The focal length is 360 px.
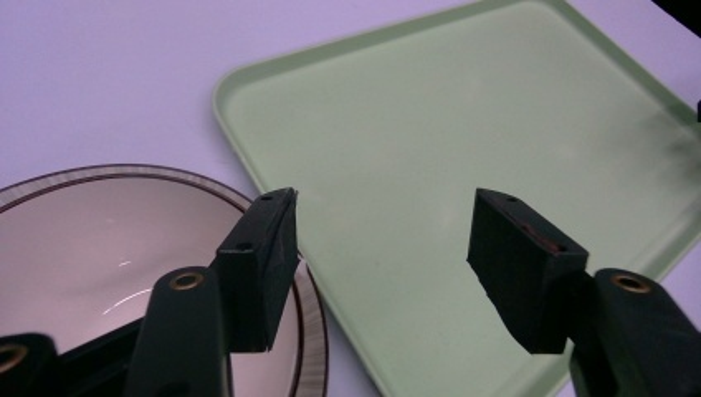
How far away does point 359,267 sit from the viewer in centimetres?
20.5

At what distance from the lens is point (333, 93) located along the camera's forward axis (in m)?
0.26

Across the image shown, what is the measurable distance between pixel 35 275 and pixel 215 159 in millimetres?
102

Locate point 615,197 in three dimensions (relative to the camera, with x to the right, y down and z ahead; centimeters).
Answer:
(20.3, -0.1, 27.3)

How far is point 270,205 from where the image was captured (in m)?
0.09

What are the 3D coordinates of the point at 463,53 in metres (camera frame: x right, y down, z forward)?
(0.100, -0.129, 0.317)

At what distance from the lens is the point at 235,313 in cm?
7.3

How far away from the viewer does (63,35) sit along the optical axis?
0.24 meters

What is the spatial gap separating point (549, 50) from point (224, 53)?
0.30 m

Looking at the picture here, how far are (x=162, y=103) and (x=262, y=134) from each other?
66 millimetres

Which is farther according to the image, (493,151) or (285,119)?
(493,151)

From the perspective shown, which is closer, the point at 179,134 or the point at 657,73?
the point at 179,134

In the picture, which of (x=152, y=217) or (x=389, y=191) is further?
(x=389, y=191)

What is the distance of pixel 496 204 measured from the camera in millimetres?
90

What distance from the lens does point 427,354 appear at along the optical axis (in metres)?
0.19

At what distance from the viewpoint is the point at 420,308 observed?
0.660 feet

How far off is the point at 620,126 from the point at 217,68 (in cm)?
34.0
